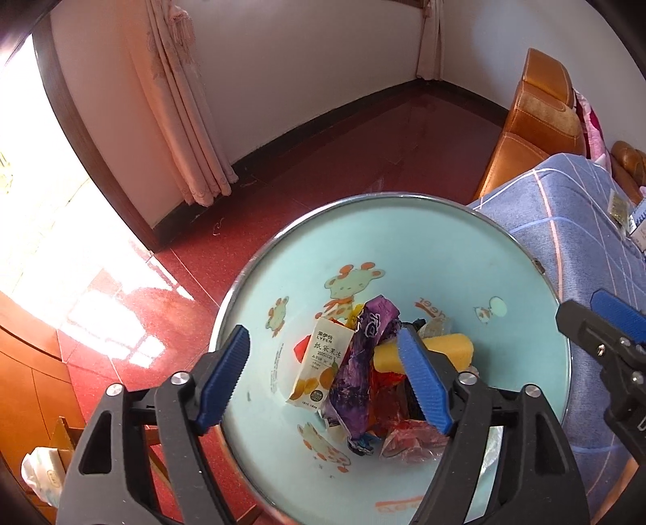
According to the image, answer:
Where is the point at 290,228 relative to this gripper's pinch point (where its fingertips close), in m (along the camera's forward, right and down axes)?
(0.017, -0.020, -0.057)

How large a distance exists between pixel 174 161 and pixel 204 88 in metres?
0.293

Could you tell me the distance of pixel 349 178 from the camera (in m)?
1.082

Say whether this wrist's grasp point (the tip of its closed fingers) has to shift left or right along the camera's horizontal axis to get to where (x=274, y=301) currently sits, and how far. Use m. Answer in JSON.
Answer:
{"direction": "left", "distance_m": 0.032}

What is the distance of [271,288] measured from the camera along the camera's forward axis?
152 mm

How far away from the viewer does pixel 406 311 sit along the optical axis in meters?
0.274

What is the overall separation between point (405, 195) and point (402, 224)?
23 mm

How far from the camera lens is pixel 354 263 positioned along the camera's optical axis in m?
0.208

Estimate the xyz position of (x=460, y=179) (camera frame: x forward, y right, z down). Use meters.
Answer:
(1.106, 0.716, -0.448)

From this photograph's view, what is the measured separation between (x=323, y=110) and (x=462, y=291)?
1336 mm

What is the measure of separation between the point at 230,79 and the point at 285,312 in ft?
3.137

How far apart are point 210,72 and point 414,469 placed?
3.593 feet

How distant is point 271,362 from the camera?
0.582ft

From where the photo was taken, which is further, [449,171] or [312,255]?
[449,171]

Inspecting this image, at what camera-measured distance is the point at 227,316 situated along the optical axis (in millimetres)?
120

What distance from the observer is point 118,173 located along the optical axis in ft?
1.880

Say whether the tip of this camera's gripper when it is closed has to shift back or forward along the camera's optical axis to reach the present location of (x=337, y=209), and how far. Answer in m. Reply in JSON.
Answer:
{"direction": "forward", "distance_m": 0.025}

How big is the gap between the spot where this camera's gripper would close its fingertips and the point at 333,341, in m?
0.098

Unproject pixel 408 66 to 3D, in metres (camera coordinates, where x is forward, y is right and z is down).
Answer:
(1.474, 0.700, -1.637)

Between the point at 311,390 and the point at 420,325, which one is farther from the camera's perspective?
the point at 420,325

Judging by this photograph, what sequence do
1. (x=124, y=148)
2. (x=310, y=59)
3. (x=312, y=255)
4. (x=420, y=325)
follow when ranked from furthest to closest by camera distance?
(x=310, y=59) > (x=124, y=148) > (x=420, y=325) > (x=312, y=255)

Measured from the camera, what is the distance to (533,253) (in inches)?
6.21

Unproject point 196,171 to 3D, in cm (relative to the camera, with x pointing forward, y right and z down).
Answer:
(72.1, -42.7, -31.7)

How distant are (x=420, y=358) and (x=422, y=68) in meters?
2.496

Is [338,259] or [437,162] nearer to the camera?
[338,259]

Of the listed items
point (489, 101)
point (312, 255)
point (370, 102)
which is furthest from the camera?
point (489, 101)

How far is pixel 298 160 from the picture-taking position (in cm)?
115.4
